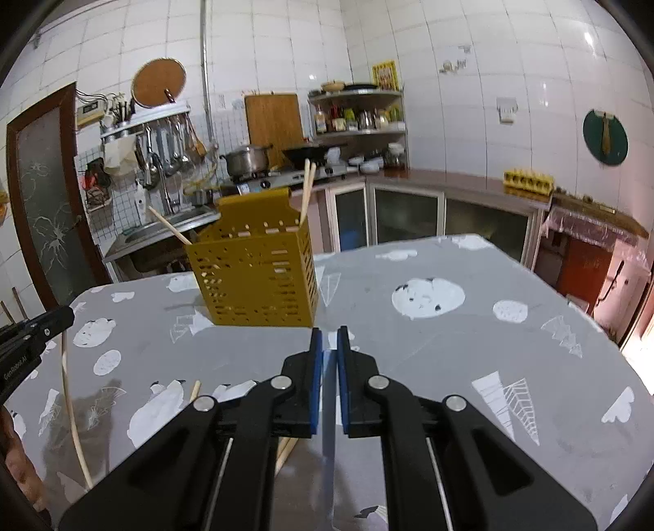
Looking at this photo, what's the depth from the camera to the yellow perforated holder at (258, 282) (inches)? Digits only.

11.7

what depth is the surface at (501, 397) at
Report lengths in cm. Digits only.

17.8

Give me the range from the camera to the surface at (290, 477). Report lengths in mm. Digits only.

148

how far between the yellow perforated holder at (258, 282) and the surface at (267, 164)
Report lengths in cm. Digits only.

120.3

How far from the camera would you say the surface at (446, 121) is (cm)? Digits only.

143.1

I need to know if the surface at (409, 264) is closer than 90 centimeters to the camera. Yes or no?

yes

